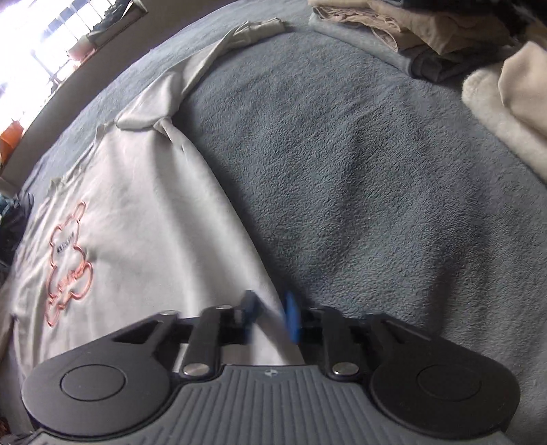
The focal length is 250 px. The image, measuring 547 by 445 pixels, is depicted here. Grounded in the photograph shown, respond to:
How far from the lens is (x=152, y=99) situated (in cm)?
31.6

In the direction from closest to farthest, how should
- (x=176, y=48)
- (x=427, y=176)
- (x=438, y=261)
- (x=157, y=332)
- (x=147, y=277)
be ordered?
(x=157, y=332), (x=438, y=261), (x=427, y=176), (x=147, y=277), (x=176, y=48)

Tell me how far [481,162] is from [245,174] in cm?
19.9

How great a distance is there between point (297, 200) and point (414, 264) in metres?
0.094

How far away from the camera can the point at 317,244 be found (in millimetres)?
166

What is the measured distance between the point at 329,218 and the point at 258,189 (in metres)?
0.064

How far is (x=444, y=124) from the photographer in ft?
0.546

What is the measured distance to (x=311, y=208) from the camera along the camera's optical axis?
17.8cm

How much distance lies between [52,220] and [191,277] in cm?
38.2

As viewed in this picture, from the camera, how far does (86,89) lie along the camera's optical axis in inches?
39.92

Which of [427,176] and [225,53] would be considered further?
[225,53]

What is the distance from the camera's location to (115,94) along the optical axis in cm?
51.5

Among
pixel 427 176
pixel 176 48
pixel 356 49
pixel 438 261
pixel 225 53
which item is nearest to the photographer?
pixel 438 261

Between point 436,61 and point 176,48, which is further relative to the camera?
point 176,48

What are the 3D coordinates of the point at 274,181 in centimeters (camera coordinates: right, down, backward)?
(0.2, -4.2, -19.9)

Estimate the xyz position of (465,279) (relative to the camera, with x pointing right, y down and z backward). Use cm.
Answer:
(12.0, 2.7, -12.3)

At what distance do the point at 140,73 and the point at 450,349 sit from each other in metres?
0.764

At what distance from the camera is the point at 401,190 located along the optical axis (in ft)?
0.525

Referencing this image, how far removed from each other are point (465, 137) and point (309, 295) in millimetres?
182

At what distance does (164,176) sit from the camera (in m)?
0.235

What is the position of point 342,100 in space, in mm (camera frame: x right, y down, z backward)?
(68, -129, -213)

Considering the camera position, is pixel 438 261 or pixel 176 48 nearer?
pixel 438 261

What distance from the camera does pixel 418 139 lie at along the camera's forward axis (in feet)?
0.556
